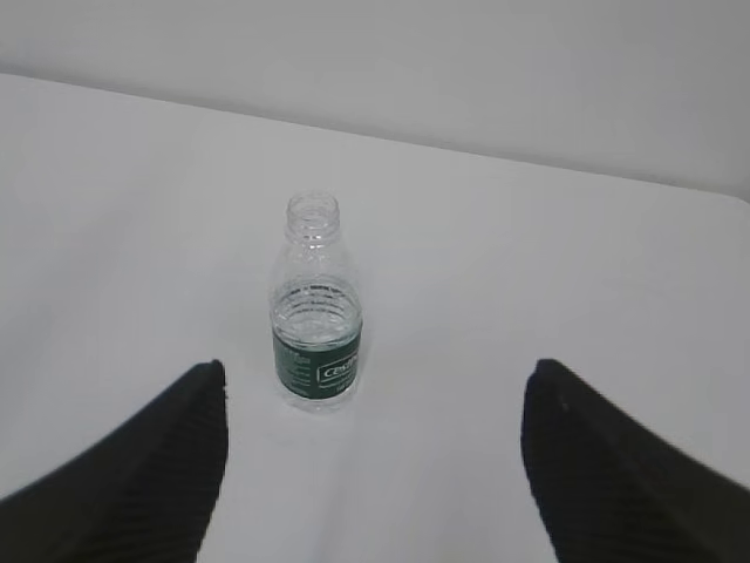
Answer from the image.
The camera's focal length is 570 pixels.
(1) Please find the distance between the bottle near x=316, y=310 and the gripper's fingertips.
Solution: 9.2 in.
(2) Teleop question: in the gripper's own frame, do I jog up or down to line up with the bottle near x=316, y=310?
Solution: Down.
